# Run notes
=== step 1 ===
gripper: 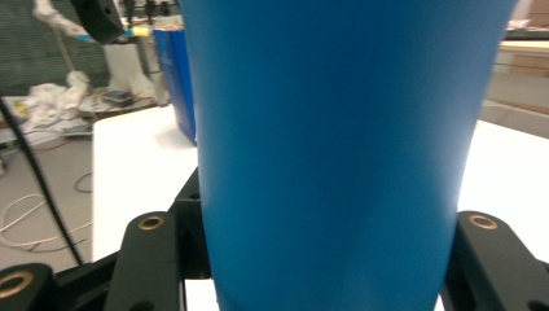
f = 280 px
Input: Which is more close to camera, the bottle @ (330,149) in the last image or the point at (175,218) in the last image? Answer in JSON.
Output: {"result": "bottle @ (330,149) in the last image"}
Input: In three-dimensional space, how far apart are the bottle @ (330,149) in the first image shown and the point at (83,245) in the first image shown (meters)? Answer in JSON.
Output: {"result_m": 1.74}
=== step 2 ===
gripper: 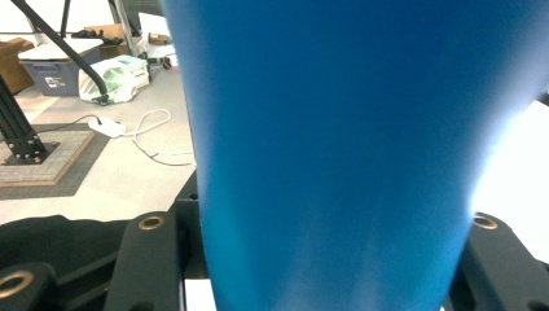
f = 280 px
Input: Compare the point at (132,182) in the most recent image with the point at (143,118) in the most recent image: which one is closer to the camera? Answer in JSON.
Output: {"result": "point at (132,182) in the most recent image"}
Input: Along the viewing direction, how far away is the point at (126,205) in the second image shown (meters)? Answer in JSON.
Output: {"result_m": 1.40}
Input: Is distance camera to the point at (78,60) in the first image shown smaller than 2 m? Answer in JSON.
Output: {"result": false}
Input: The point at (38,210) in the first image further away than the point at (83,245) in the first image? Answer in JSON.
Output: {"result": true}
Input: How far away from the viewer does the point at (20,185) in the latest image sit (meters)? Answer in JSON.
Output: {"result_m": 1.59}
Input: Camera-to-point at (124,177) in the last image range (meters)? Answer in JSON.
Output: {"result_m": 1.58}
